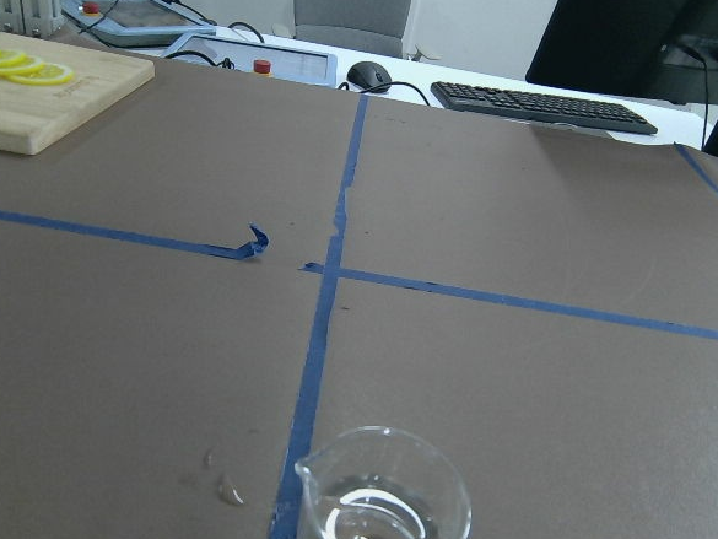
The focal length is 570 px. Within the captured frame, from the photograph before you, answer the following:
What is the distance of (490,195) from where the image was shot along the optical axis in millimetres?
511

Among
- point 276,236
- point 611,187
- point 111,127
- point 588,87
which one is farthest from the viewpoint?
point 588,87

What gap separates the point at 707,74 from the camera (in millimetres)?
795

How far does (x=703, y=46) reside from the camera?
0.767 m

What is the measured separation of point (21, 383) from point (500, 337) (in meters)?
0.251

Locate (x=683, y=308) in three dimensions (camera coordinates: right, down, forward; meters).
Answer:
(0.230, 0.028, 0.403)

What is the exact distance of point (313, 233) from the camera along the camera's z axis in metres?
0.404

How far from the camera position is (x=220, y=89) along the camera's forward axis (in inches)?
24.84

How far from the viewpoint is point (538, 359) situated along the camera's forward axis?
1.079 ft

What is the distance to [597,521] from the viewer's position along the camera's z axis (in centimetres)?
24.4

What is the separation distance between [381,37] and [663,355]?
1986mm

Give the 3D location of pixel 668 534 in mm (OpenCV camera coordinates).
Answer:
(133, 114, 245)

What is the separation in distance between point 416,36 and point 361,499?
8.174 feet

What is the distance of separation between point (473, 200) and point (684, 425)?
0.820 ft

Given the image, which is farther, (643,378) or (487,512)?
(643,378)

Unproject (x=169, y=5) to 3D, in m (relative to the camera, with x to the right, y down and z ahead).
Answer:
(-0.420, -0.587, 1.257)

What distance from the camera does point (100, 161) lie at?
1.444ft

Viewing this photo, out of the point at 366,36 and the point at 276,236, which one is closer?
the point at 276,236

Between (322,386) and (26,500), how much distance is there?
13.1cm

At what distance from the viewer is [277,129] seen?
1.832ft

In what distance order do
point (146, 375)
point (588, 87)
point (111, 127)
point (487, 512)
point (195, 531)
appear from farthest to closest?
1. point (588, 87)
2. point (111, 127)
3. point (146, 375)
4. point (487, 512)
5. point (195, 531)

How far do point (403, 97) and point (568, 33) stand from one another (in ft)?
1.361
